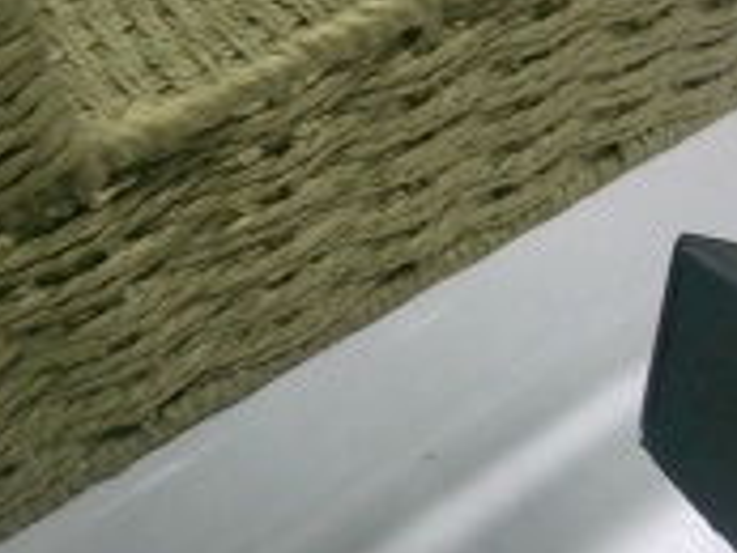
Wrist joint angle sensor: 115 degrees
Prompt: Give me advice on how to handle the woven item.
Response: Grip it gently by its sturdy rim so the woven strands don't get snagged or crushed.

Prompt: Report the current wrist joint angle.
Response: 115 degrees

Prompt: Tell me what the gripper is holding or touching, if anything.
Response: The gripper doesn't appear to be holding or touching anything.

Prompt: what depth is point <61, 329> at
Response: about 126 millimeters

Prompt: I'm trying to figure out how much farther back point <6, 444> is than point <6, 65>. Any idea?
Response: about 41 millimeters

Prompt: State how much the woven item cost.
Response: I can't tell its price from a photo.

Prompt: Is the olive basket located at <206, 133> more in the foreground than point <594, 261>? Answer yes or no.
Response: yes

